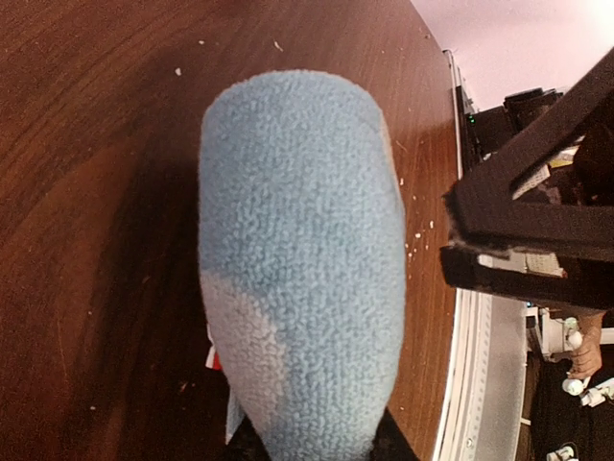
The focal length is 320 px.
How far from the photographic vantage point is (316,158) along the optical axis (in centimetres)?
6.6

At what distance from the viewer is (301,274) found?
0.205ft

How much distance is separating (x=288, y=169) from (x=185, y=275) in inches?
2.17

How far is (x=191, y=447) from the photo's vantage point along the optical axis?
3.37 inches

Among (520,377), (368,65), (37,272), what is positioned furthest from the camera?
(520,377)

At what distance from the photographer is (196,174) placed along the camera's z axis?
0.106 metres

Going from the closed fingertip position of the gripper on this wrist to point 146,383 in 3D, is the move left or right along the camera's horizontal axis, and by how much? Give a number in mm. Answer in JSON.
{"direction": "left", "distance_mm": 51}

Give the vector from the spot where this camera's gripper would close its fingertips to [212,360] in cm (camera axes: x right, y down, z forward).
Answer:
(-3.5, -1.3, 0.6)

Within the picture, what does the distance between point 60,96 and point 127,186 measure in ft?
0.124

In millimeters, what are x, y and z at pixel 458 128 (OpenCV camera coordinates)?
(198, -155, 400)

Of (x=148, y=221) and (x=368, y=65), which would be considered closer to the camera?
(x=148, y=221)

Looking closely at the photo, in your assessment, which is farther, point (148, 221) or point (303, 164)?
point (148, 221)

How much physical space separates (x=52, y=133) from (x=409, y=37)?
38.8 centimetres

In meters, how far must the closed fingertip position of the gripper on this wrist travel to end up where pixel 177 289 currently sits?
0.058

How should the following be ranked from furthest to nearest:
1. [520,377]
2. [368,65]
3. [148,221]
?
[520,377]
[368,65]
[148,221]

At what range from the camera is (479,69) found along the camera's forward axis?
0.513m

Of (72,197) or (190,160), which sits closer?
(72,197)

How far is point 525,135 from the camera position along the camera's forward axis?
2.78 inches

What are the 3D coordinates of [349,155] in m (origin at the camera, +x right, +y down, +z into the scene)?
(0.008, -0.019, 0.070)

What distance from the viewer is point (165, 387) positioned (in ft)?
0.279

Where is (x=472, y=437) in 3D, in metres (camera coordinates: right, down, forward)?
(0.169, 0.212, 0.276)

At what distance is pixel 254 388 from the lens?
62 millimetres

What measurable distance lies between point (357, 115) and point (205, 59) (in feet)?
0.270

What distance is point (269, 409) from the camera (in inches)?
2.40

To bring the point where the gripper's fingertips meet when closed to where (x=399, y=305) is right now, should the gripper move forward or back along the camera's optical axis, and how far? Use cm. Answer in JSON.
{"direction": "back", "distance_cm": 2.0}

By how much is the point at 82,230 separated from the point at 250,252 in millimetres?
54

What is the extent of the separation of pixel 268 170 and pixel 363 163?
0.071 ft
